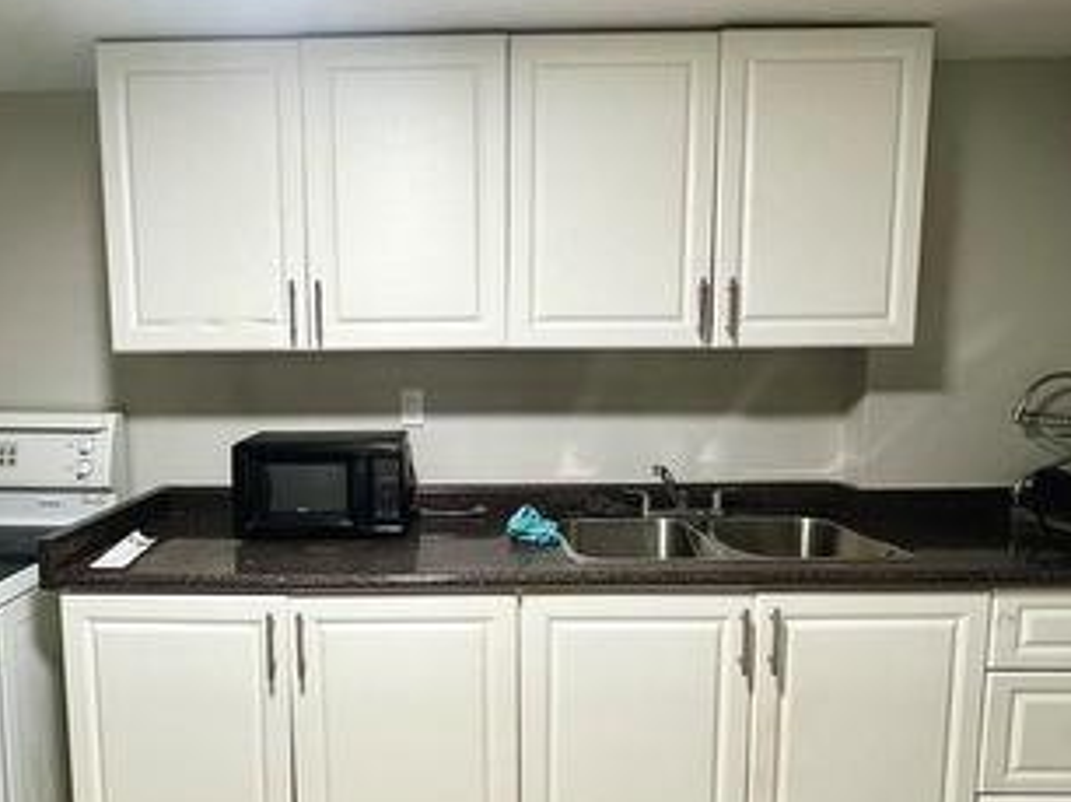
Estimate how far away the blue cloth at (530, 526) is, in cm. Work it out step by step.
Opposite edges: (504, 533), (562, 533)
Actual span ≈ 14.6 cm
Span in pixels = 562 - 504 = 58 px
Focal length ≈ 810 px
Depth = focal length * actual span / span in pixels = 810 * 14.6 / 58 = 203.9 cm
